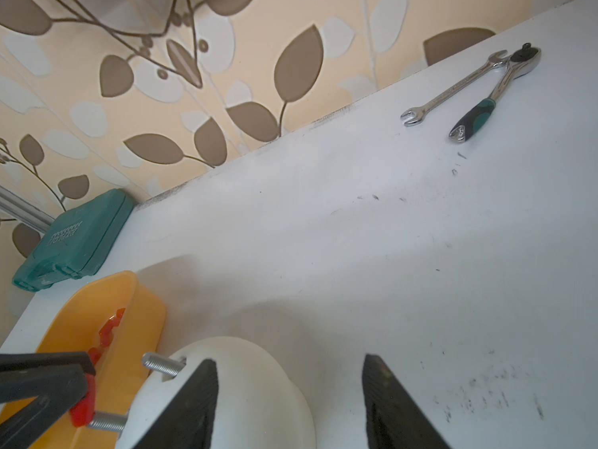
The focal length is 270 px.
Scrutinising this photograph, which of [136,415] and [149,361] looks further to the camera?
[149,361]

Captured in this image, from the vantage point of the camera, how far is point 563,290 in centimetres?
20.0

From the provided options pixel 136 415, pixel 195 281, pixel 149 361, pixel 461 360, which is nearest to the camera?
pixel 136 415

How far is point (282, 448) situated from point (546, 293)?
0.21 meters

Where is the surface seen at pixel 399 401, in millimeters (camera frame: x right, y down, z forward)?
(27, 45, 75)

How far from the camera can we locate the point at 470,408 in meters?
0.18

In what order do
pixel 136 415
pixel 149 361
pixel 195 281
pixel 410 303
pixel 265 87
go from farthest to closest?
pixel 265 87 > pixel 195 281 > pixel 410 303 > pixel 149 361 > pixel 136 415

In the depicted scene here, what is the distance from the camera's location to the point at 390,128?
383 mm

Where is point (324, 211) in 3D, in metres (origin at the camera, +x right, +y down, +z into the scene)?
(0.033, -0.016, 0.347)

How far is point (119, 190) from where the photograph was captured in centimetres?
61.6

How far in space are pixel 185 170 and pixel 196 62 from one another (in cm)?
21.7

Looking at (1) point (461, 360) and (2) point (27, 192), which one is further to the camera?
(2) point (27, 192)

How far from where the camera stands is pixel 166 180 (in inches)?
23.50

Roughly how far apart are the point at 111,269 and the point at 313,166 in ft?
1.44

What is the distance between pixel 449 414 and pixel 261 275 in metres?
0.22

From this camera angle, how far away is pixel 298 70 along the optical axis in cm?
44.6

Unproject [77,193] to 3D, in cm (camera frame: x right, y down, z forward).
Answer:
(-54.3, -7.2, 62.3)

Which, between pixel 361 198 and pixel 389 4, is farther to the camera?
pixel 389 4

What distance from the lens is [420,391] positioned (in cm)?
20.2

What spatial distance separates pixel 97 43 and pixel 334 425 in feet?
1.90

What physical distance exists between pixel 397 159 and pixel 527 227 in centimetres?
15.1

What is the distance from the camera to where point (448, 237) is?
0.26 meters

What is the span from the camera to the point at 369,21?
1.319 ft
